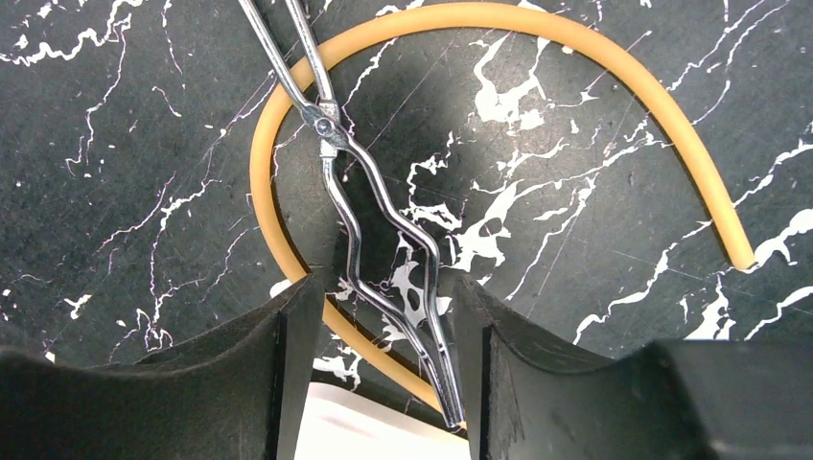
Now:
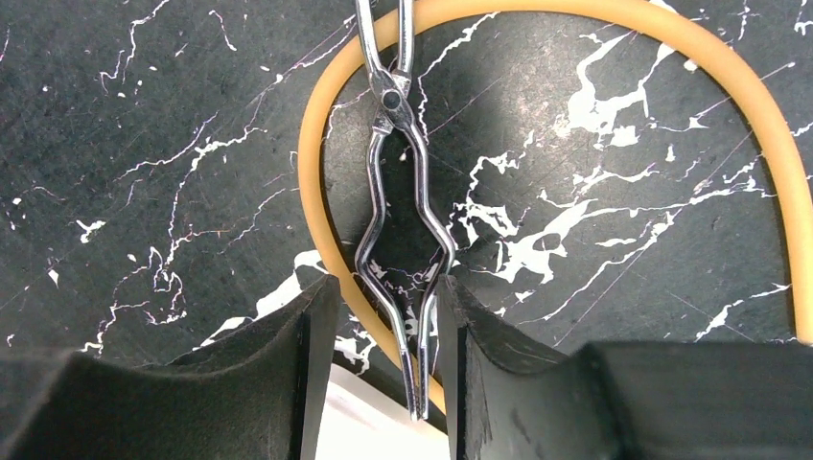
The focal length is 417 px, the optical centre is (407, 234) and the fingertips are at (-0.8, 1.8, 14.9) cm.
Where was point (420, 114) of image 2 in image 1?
[351, 137]
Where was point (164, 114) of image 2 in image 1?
[128, 184]
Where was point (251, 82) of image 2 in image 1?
[199, 141]
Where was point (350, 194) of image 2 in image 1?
[307, 221]
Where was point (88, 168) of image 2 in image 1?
[68, 247]
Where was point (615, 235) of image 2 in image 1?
[548, 207]
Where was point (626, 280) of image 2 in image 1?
[570, 246]
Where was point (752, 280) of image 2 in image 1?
[678, 222]
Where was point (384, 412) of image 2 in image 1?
[384, 421]
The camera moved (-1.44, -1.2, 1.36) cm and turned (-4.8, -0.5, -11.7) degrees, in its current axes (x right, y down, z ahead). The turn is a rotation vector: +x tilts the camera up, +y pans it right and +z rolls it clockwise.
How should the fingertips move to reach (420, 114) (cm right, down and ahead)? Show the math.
Same point in image 1: (351, 137)
Lens distortion: small
Without the rotation = (351, 137) rotated by (4.8, 0.5, 11.7) degrees = (378, 90)
Shift in x = 378 - 420 = -42 px
Pixels from centre = 378 - 407 = -29 px
Depth = (focal length * move right - pixels from centre * move ahead) / shift = (417 * (-1.44) - (-29) * 1.36) / (-42) = (-600.48 - (-39.44)) / (-42) = -561.04 / (-42) = 13.4 cm
Right of the camera = (x - centre x) * depth / focal length = (420 - 407) * 13.4 / 417 = 0.4 cm
Down from the camera = (y - centre y) * depth / focal length = (114 - 234) * 13.4 / 417 = -3.9 cm
From the fingertips = (right, down, depth) - fingertips = (0.4, -3.9, 13.4) - (-0.8, 1.8, 14.9) = (1.2, -5.7, -1.5) cm
Would closing now pinch that exact spot? no
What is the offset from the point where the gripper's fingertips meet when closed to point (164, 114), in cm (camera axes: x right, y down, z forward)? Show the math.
Same point in image 1: (128, 184)
Lens distortion: small
Without the rotation = (128, 184) rotated by (4.8, 0.5, 11.7) degrees = (148, 92)
Shift in y = 92 - 114 = -22 px
Pixels from centre = 92 - 234 = -142 px
Depth = (focal length * move down - pixels from centre * move ahead) / shift = (417 * (-1.2) - (-142) * 1.36) / (-22) = (-500.4 - (-193.12)) / (-22) = -307.28 / (-22) = 14.0 cm
Right of the camera: about -8.3 cm
Down from the camera: about -4.1 cm
From the fingertips = (right, down, depth) - fingertips = (-8.3, -4.1, 14.0) - (-0.8, 1.8, 14.9) = (-7.5, -5.9, -0.9) cm
Would closing now pinch that exact spot? no
